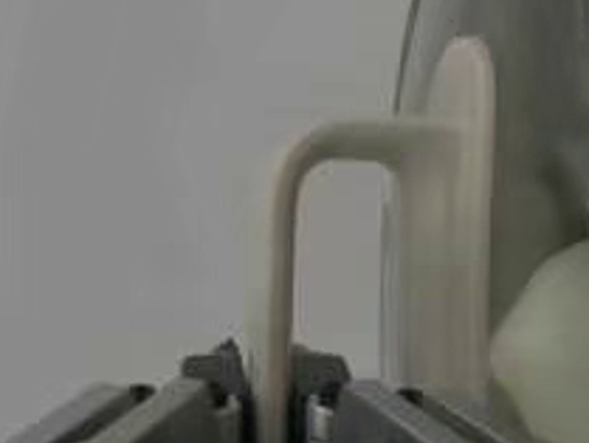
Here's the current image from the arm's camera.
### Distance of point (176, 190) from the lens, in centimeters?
~48.6 centimeters.

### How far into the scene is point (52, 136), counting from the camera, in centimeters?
~47.2 centimeters.

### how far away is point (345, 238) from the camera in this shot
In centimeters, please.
~50.5 centimeters.

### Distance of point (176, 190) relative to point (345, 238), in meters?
~0.095 meters.

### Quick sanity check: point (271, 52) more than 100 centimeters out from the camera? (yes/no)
No.

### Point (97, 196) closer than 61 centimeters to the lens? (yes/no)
Yes.

